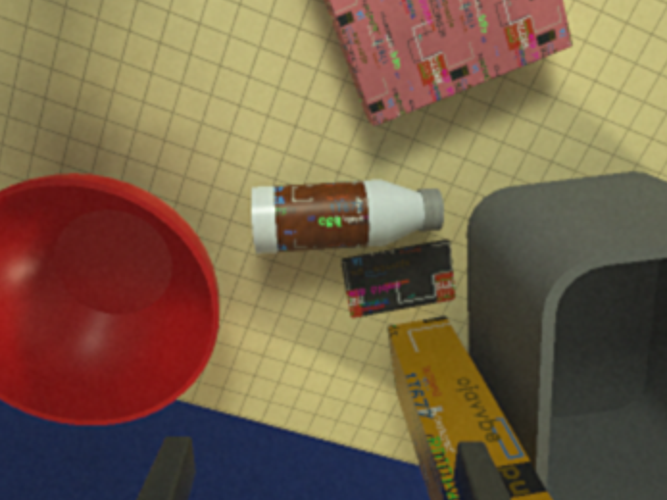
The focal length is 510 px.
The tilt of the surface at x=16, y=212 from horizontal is 59°.
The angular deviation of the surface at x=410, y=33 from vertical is 90°.
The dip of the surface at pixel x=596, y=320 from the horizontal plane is 0°.
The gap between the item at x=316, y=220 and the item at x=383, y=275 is 2cm.
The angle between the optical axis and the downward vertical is 25°.
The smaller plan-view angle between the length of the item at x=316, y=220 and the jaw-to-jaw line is 2°.
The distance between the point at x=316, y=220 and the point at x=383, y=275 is 10cm.
